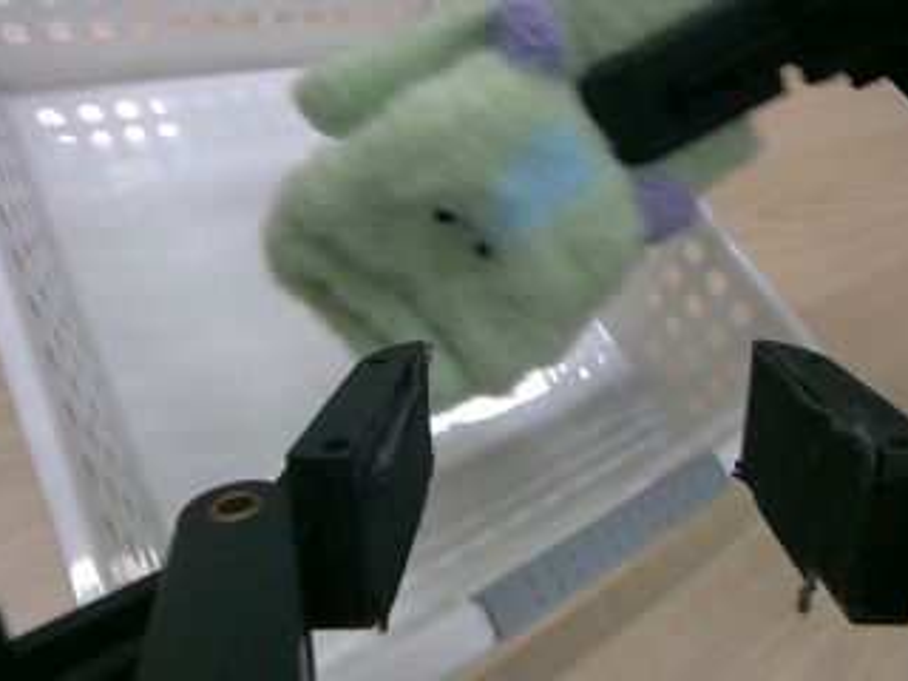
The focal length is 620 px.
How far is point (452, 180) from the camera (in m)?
0.112
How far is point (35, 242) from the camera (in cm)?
19.9
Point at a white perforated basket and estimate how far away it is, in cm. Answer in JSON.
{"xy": [126, 134], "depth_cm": 26.0}
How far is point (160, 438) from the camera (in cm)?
20.4
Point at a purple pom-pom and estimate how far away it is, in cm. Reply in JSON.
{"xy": [526, 32], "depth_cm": 12.0}
